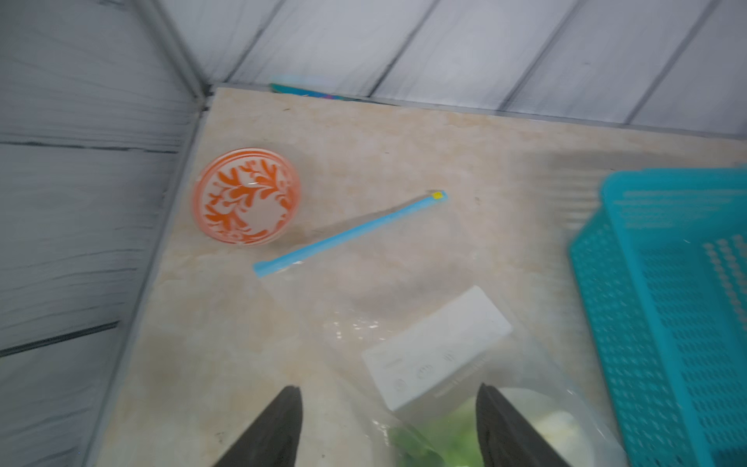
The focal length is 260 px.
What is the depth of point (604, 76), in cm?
37.6
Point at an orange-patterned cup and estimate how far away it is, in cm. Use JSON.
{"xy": [246, 195], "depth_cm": 32.9}
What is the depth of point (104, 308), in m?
0.301
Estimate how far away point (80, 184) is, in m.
0.277
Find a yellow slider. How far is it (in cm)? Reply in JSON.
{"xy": [437, 195], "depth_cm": 36.7}
